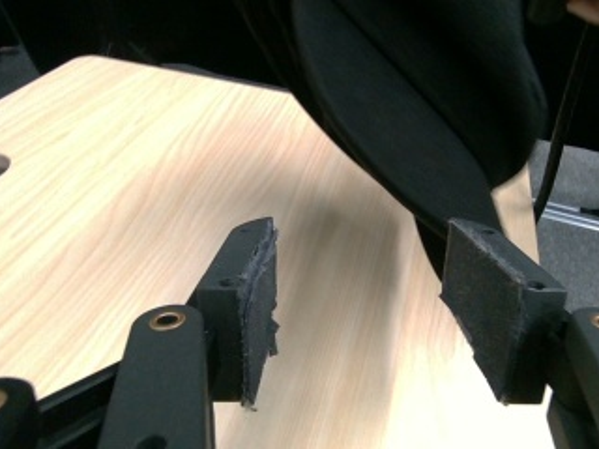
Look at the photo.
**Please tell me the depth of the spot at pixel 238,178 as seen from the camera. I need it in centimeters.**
roughly 39.7 cm

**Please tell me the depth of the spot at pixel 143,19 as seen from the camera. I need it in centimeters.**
roughly 149.0 cm

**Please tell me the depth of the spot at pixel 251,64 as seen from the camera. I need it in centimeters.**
roughly 149.4 cm

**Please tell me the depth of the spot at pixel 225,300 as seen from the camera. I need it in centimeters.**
roughly 7.3 cm

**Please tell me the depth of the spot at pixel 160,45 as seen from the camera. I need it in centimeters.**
roughly 155.3 cm

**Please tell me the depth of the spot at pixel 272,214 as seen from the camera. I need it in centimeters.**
roughly 36.5 cm

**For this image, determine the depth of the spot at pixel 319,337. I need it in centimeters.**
roughly 28.2 cm

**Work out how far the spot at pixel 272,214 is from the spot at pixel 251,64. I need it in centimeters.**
roughly 127.5 cm

